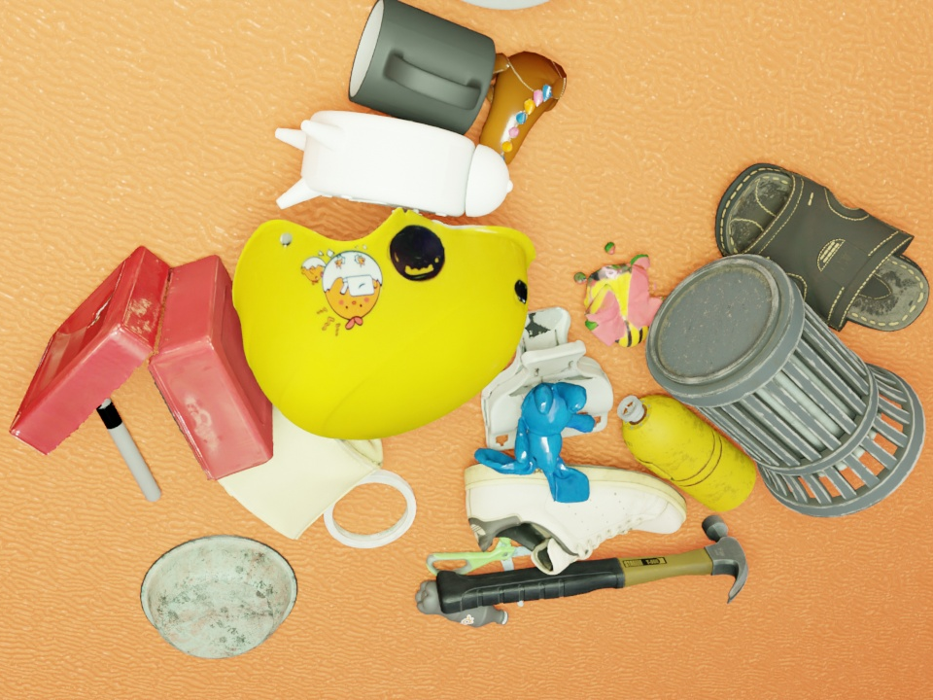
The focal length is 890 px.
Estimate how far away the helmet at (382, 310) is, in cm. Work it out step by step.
Edges: (233, 308), (527, 308)
Actual span across the line of sight ~ 22.6 cm
Span in the image = 527 - 233 = 294 px
Depth = focal length * actual span / span in the image = 890 * 22.6 / 294 = 68.4 cm
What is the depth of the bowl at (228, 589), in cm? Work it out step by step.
Edges: (140, 594), (297, 594)
Actual span across the line of sight ~ 15.9 cm
Span in the image = 297 - 140 = 157 px
Depth = focal length * actual span / span in the image = 890 * 15.9 / 157 = 90.1 cm
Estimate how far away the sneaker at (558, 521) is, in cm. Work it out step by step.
Edges: (467, 516), (685, 517)
Actual span across the line of sight ~ 21.8 cm
Span in the image = sqrt((685 - 467)**2 + (517 - 516)**2) = 218 px
Depth = focal length * actual span / span in the image = 890 * 21.8 / 218 = 89.0 cm
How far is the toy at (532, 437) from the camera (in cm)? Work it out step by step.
Edges: (476, 460), (585, 389)
Actual span across the line of sight ~ 11.5 cm
Span in the image = sqrt((585 - 476)**2 + (460 - 389)**2) = 130 px
Depth = focal length * actual span / span in the image = 890 * 11.5 / 130 = 78.7 cm
